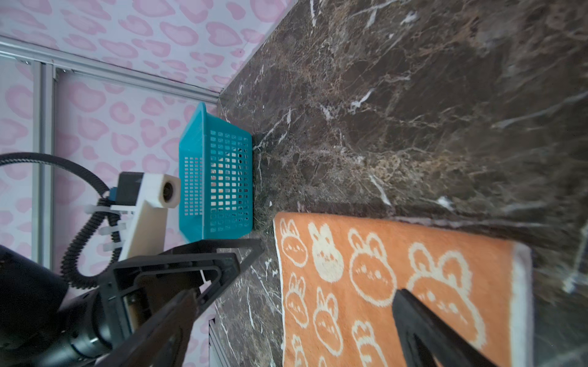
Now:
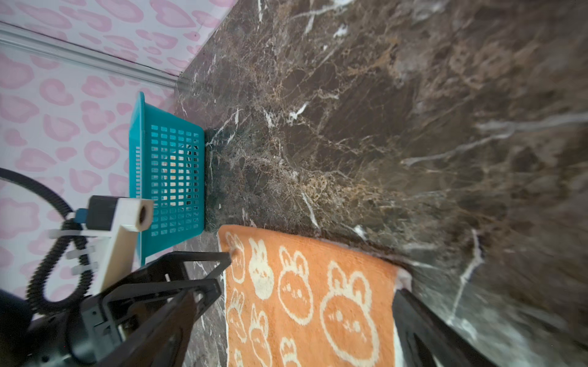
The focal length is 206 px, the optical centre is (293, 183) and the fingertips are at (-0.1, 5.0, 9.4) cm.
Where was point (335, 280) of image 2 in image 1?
[419, 263]
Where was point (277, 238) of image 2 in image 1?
[345, 221]
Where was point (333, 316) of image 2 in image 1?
[424, 295]
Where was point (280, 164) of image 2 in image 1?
[342, 152]
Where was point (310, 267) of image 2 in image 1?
[388, 249]
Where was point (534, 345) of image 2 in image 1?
out of view
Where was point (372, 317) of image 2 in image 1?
[473, 300]
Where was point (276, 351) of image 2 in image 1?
[347, 334]
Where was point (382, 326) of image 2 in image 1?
[488, 309]
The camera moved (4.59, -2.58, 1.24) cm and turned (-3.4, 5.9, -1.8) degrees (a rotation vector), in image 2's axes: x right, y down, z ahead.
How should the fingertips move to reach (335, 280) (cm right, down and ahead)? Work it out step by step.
Same point in image 1: (419, 263)
Lens distortion: small
Without the rotation = (419, 263) rotated by (3.4, -5.9, 1.8) degrees = (387, 249)
Shift in x = 387 − 335 = 52 px
Pixels from centre = 387 − 293 = 94 px
Depth = (focal length × move right − pixels from centre × move ahead) / shift = (206 × 4.59 − 94 × 1.24) / 52 = (945.54 − 116.56) / 52 = 828.98 / 52 = 15.9 cm
Right of the camera ≈ 3.3 cm
Down from the camera ≈ 7.0 cm
From the fingertips = (right, down, depth) − fingertips = (3.3, 7.0, 15.9) − (-0.1, 5.0, 9.4) = (3.4, 2.0, 6.5) cm
Between the fingers? no
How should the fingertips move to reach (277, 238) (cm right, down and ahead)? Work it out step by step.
Same point in image 1: (345, 221)
Lens distortion: small
Without the rotation = (345, 221) rotated by (3.4, -5.9, 1.8) degrees = (322, 209)
Shift in x = 322 − 277 = 45 px
Pixels from centre = 322 − 293 = 29 px
Depth = (focal length × move right − pixels from centre × move ahead) / shift = (206 × 4.59 − 29 × 1.24) / 45 = (945.54 − 35.96) / 45 = 909.58 / 45 = 20.2 cm
Right of the camera ≈ -1.6 cm
Down from the camera ≈ 5.0 cm
From the fingertips = (right, down, depth) − fingertips = (-1.6, 5.0, 20.2) − (-0.1, 5.0, 9.4) = (-1.5, 0.0, 10.8) cm
Between the fingers? no
